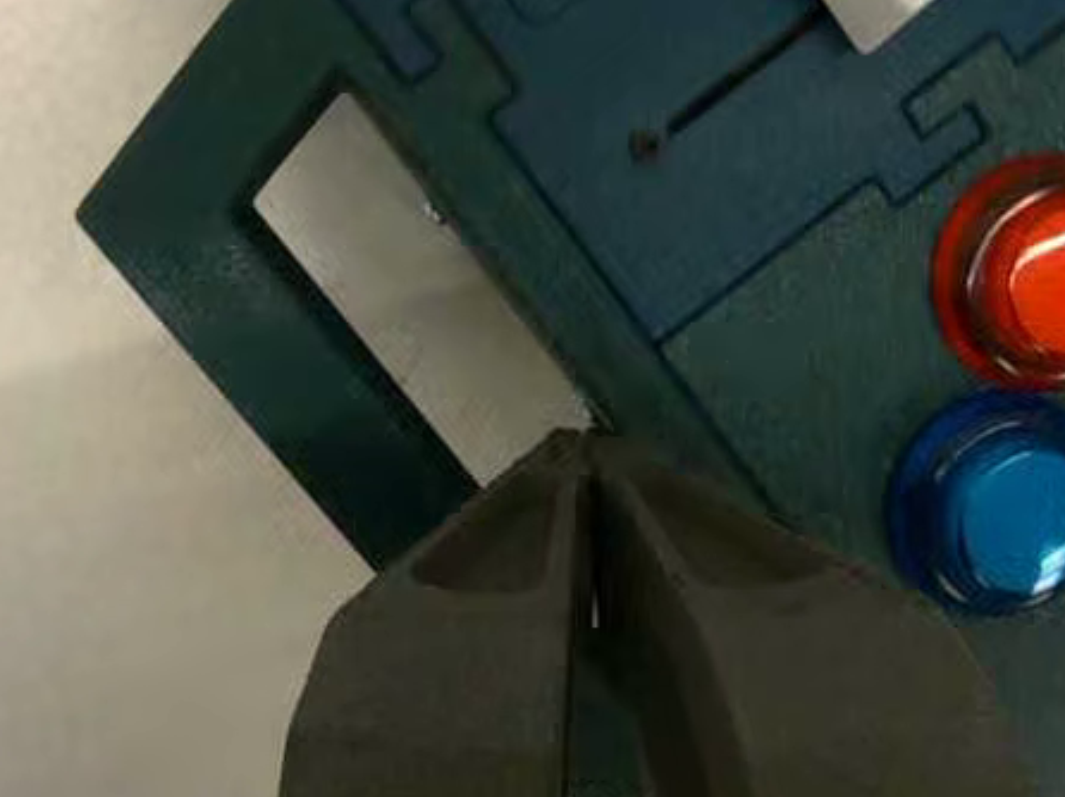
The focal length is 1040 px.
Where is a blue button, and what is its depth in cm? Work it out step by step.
Position in the image: (992, 509)
Endpoints: (994, 394), (994, 612)
Span in the image = 612 - 394 = 218 px
Actual span ~ 2.9 cm
Distance = focal length * actual span / span in the image = 1040 * 2.9 / 218 = 13.8 cm
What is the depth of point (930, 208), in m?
0.14
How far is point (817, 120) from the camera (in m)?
0.13
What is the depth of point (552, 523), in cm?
10.4
